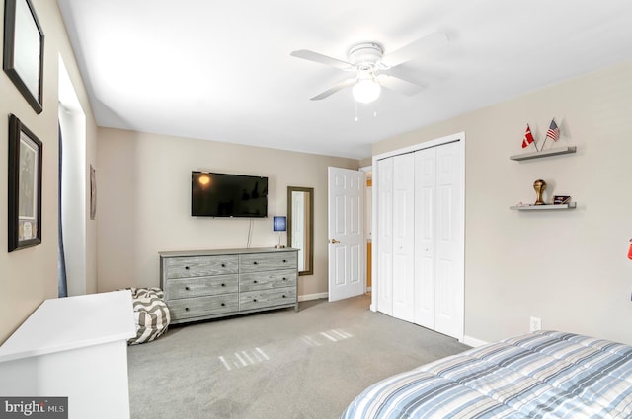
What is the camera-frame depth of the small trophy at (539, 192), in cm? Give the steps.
Edges: (539, 179), (539, 205)
Real size across the view: about 21.5 cm
Size in the image = 205 - 179 = 26 px
Focal length: about 330 px
Depth = focal length * real size / size in the image = 330 * 21.5 / 26 = 272.9 cm
